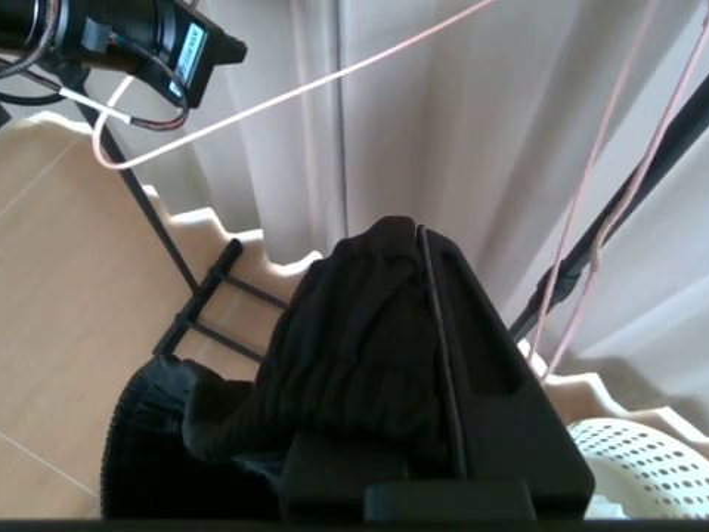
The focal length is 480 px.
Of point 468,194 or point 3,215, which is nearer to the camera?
point 468,194

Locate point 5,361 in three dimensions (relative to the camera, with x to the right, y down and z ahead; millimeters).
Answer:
(-936, 256, 1309)

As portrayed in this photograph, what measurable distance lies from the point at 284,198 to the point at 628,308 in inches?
30.74

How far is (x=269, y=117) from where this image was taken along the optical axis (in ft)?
3.04

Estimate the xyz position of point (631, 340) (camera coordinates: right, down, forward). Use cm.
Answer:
(59.6, 16.0, 100.9)

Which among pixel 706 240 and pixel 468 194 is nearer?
pixel 706 240

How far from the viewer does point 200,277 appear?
4.680ft

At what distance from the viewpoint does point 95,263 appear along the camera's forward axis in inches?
57.47

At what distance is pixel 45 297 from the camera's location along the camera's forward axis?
1.40m

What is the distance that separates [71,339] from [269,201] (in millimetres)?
699

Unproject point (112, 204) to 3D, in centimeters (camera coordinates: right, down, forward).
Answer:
(-77.2, -19.7, 156.3)

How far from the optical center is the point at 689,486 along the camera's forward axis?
3.122ft

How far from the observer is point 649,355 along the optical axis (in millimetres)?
1033

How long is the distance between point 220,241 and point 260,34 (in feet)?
2.70

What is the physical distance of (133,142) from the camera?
1.24 m

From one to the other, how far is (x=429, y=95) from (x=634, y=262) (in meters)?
0.46

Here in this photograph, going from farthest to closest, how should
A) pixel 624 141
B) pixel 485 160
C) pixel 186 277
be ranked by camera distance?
pixel 186 277 → pixel 485 160 → pixel 624 141

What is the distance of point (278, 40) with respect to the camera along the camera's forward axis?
76.9cm

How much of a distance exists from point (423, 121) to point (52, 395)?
3.837ft

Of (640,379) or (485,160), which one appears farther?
(640,379)

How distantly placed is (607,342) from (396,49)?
775 millimetres

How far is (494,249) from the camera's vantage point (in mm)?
1006

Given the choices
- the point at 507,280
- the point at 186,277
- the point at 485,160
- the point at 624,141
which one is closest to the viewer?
the point at 624,141
